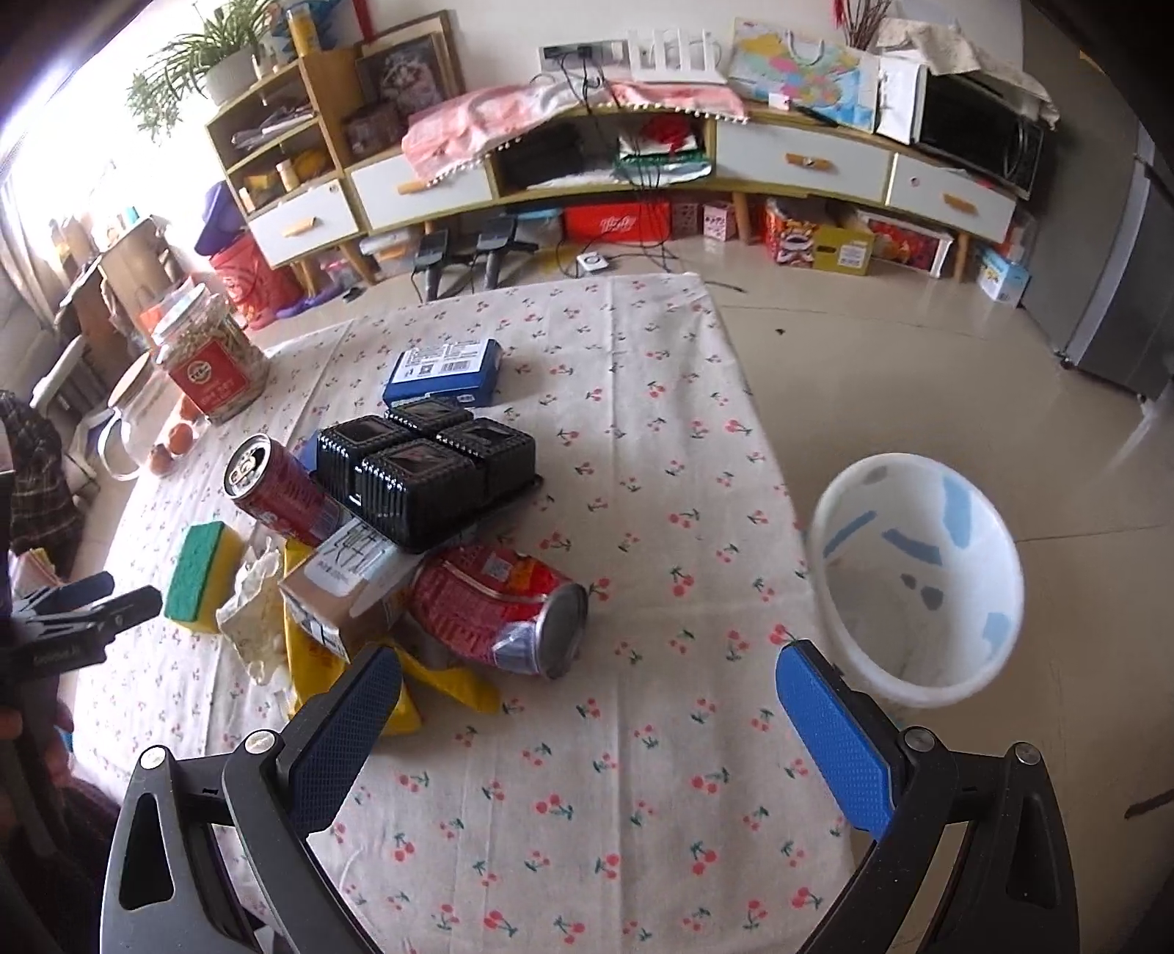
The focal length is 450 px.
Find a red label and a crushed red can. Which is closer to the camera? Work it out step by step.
Red label: pixel (213, 379), depth ≈ 35.0 cm
Crushed red can: pixel (499, 607), depth ≈ 22.1 cm
Comparison: 22.1 < 35.0
Closer: crushed red can
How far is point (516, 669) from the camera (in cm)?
20.2
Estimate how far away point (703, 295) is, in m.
0.39
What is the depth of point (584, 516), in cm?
27.7
